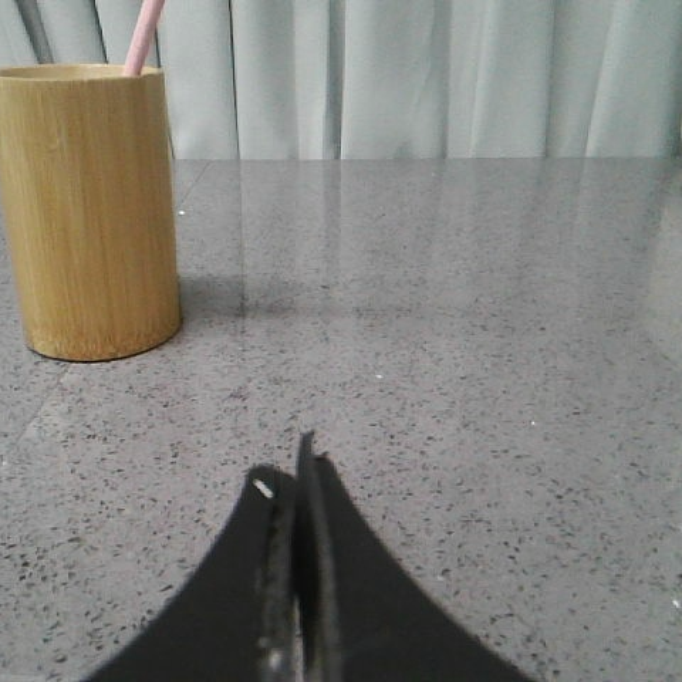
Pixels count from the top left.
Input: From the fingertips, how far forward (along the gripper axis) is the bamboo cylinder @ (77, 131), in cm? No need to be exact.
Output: 21 cm
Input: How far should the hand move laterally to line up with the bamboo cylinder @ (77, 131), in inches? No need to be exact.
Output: left: 4 in
